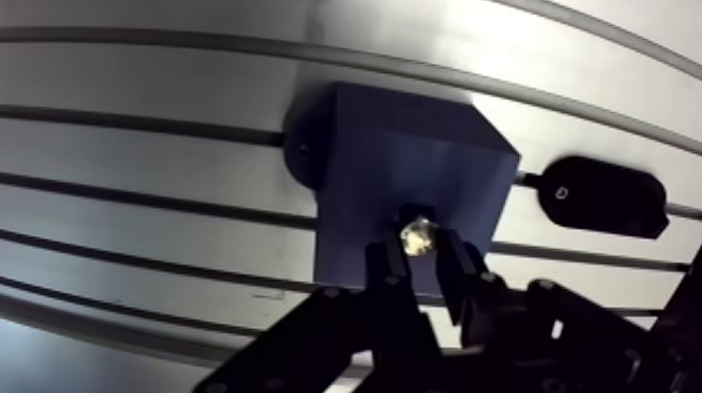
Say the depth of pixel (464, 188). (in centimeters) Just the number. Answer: 17.6
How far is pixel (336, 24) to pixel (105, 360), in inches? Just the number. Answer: 12.0
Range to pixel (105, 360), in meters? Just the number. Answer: 0.310
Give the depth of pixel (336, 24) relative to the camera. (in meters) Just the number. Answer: 0.212
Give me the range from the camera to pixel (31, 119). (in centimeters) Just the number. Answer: 22.6
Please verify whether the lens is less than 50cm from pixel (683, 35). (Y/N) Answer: Y
